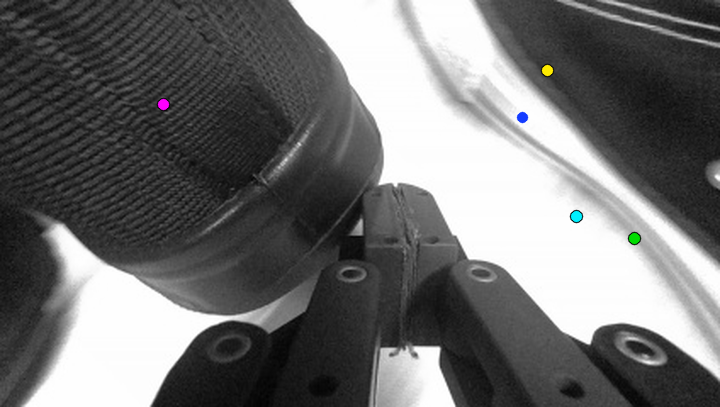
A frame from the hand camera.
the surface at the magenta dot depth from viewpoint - 6.9 centimetres.
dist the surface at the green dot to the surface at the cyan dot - 1.8 centimetres.
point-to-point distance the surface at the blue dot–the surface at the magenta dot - 9.9 centimetres.
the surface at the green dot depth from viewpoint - 11.7 centimetres.
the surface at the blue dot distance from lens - 11.5 centimetres.
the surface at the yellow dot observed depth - 10.4 centimetres.
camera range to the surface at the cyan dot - 12.1 centimetres.
